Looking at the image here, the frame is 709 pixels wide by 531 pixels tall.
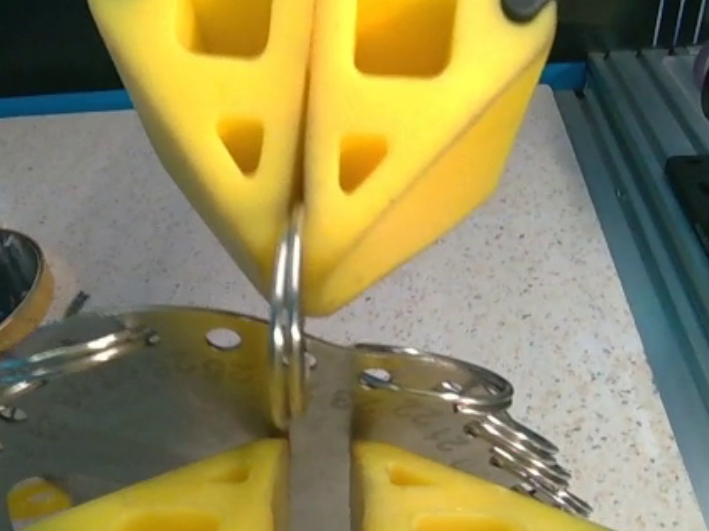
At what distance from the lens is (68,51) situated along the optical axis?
700 mm

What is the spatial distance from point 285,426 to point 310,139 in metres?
0.041

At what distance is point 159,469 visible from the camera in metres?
0.100

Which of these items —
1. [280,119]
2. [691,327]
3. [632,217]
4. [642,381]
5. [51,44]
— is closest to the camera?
[280,119]

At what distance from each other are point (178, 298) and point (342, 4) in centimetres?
38.0

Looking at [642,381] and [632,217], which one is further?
[632,217]

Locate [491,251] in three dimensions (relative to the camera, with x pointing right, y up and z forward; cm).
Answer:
(8.8, 1.0, 43.6)

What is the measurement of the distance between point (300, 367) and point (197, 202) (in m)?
0.022

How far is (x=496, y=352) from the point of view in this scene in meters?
0.369

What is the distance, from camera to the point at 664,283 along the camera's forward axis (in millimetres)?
408

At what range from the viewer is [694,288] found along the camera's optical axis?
0.397 metres

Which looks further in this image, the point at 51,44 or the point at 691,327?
the point at 51,44

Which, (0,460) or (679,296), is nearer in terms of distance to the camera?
(0,460)

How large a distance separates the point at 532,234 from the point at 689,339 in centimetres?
11.5

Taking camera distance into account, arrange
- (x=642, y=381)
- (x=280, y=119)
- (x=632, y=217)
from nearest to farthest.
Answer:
(x=280, y=119) < (x=642, y=381) < (x=632, y=217)

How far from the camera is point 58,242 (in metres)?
0.488

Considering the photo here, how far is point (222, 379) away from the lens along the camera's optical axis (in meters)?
0.087

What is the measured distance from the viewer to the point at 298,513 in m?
0.107

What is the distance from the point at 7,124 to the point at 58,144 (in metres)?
0.099

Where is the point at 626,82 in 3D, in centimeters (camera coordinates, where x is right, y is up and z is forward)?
(24.4, 16.6, 60.1)

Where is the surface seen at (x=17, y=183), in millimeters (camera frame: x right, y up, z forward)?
(-300, 73, 563)

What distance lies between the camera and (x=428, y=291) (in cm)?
41.1
